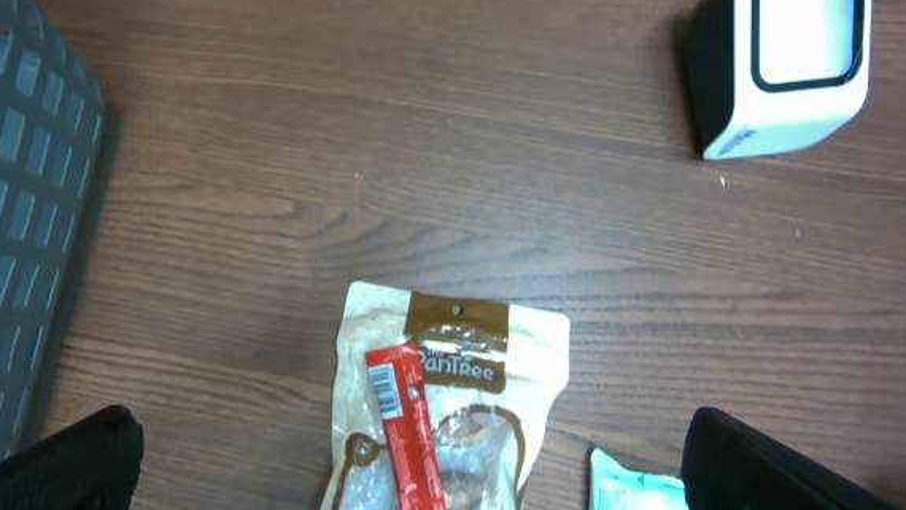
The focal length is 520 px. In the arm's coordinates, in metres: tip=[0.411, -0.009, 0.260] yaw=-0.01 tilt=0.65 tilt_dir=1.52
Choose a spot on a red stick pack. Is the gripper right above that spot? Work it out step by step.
Red stick pack: at (394, 363)
Going straight down, the gripper lands at: (392, 381)
Error right in the picture: about 0.001 m
Error up in the picture: about 0.011 m
Picture right, in the arm's axes = (cos(yaw), sin(yaw)) = (cos(-0.01), sin(-0.01)) = (1.000, -0.010)
Picture up, in the arm's axes = (-sin(yaw), cos(yaw)) = (0.010, 1.000)
Move = error right * picture right + error up * picture up = 0.001 * (1.000, -0.010) + 0.011 * (0.010, 1.000) = (0.001, 0.011) m
Target = tip + move = (0.411, -0.009) + (0.001, 0.011) = (0.412, 0.002) m
Distance to move = sqrt(0.001^2 + 0.011^2) = 0.011 m
Lined up (within 0.02 m)? 0.011 < 0.02, so yes
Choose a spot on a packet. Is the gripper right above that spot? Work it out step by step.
Packet: at (493, 345)
Going straight down, the gripper lands at: (392, 381)
Error right in the picture: about 0.067 m
Error up in the picture: about 0.024 m
Picture right, in the arm's axes = (cos(yaw), sin(yaw)) = (cos(-0.01), sin(-0.01)) = (1.000, -0.010)
Picture up, in the arm's axes = (-sin(yaw), cos(yaw)) = (0.010, 1.000)
Move = error right * picture right + error up * picture up = 0.067 * (1.000, -0.010) + 0.024 * (0.010, 1.000) = (0.067, 0.023) m
Target = tip + move = (0.411, -0.009) + (0.067, 0.023) = (0.478, 0.014) m
Distance to move = sqrt(0.067^2 + 0.023^2) = 0.071 m
Lined up (within 0.02 m)? 0.071 >= 0.02, so no
